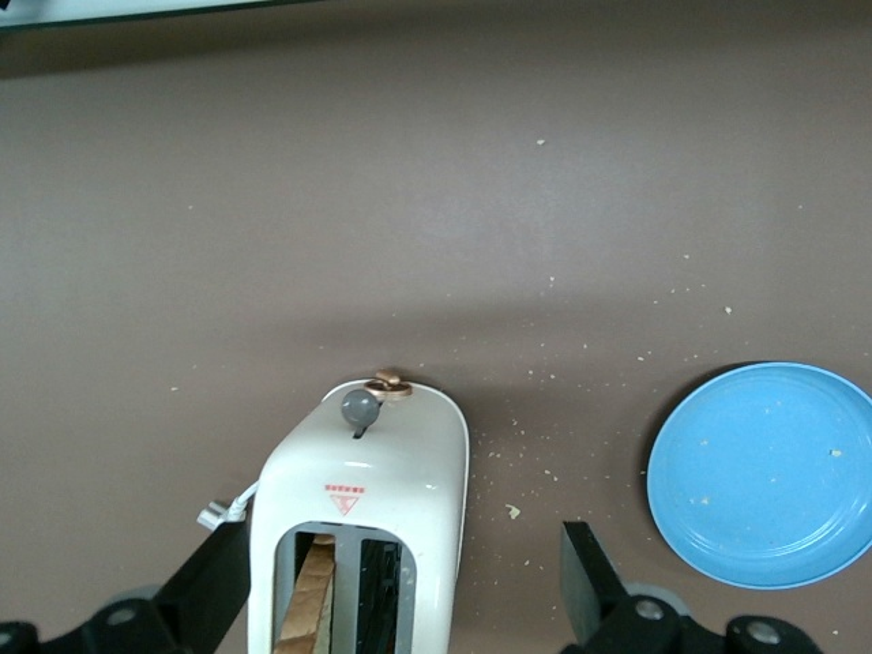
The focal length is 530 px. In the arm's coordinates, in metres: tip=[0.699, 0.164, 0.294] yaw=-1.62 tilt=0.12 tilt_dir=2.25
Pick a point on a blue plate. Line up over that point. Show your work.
Blue plate: pixel (760, 463)
Spot straight below the gripper: (459, 346)
Offset right in the image ≈ 0.258 m
Offset up in the image ≈ -0.102 m
Image right, in the arm's axes = (cos(yaw), sin(yaw)) = (cos(-1.62), sin(-1.62)) = (-0.049, -0.999)
Image up, in the arm's axes = (-sin(yaw), cos(yaw)) = (0.999, -0.049)
Move = offset right · image right + offset up · image up = 0.258 · (-0.049, -0.999) + (-0.102) · (0.999, -0.049) = (-0.115, -0.253) m
Goal = tip + move = (0.699, 0.164) + (-0.115, -0.253) = (0.584, -0.089) m
Length of the move = √((-0.115)² + (-0.253)²) = 0.278 m
Lined up before the move (within 0.02 m)? 0.278 ≥ 0.02, so no
